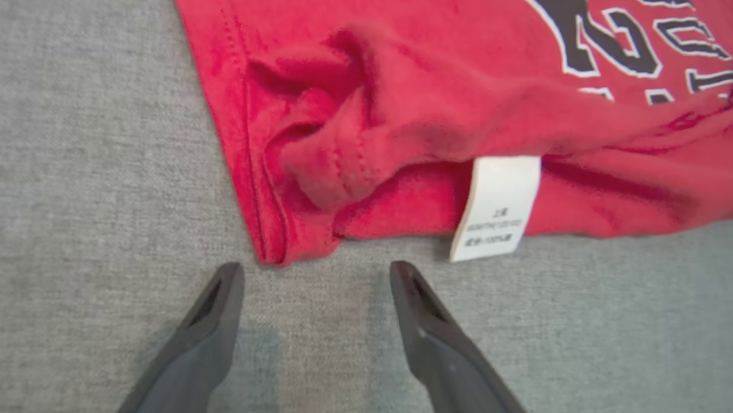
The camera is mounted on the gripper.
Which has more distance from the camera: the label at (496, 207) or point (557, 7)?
Probably point (557, 7).
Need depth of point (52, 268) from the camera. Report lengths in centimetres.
Around 8.1 centimetres.
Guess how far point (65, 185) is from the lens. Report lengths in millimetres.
I'd say 88 millimetres.
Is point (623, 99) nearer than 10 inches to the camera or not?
Yes
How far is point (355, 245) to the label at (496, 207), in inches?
I get 1.6 inches.
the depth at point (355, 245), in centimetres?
It's roughly 11.3 centimetres from the lens.
